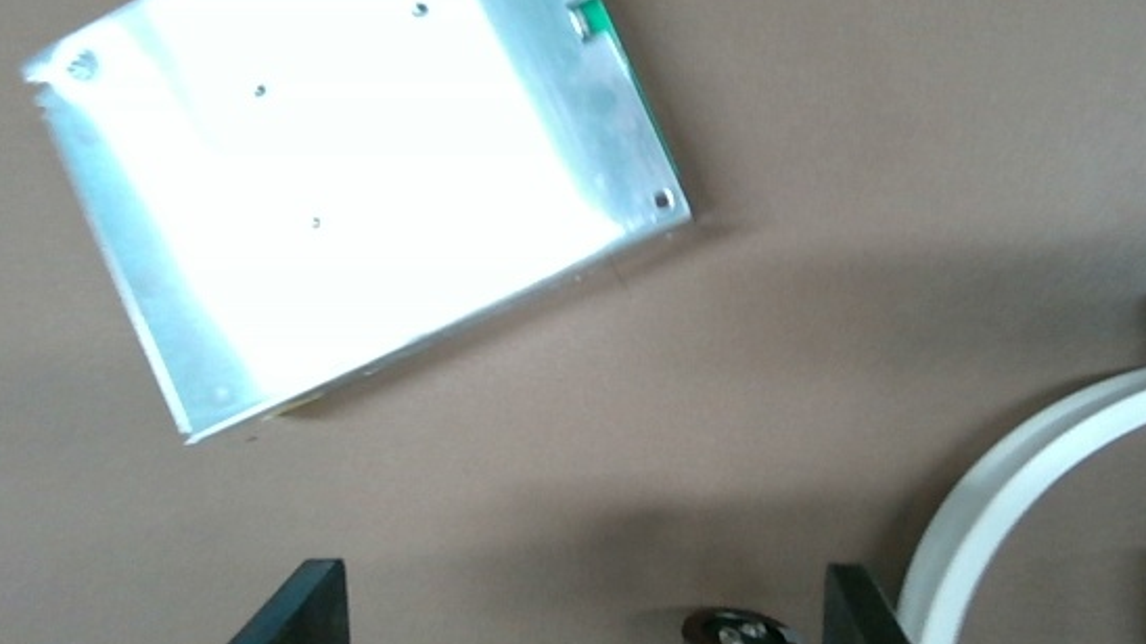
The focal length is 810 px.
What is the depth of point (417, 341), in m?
0.187
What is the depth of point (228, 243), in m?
0.187
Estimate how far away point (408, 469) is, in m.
0.225
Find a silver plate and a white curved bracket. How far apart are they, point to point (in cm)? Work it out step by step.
Silver plate: pixel (360, 134), depth ≈ 18.3 cm
White curved bracket: pixel (1004, 490), depth ≈ 18.5 cm
Difference across the image ≈ 16.8 cm
Depth difference = 18.5 - 18.3 = 0.2 cm
Straight-line distance = √(difference across the image² + depth difference²) = √(16.8² + 0.2²) = 16.8 cm
